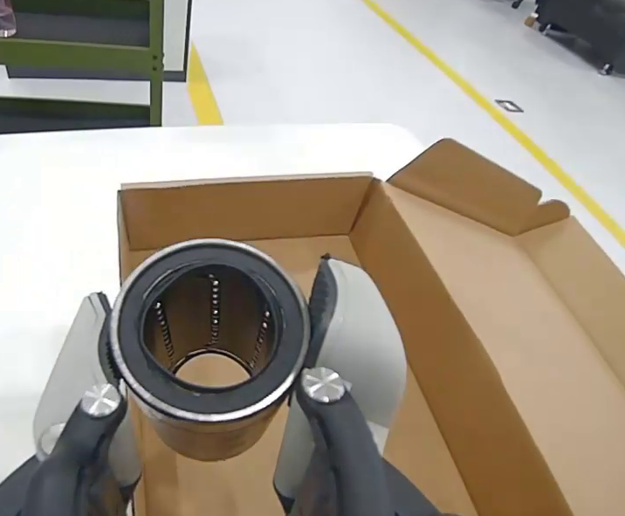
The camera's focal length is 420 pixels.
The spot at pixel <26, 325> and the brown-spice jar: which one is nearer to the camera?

Not visible

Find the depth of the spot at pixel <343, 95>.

194.3 cm

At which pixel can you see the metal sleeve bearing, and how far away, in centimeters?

<215, 395>, 9.5 cm

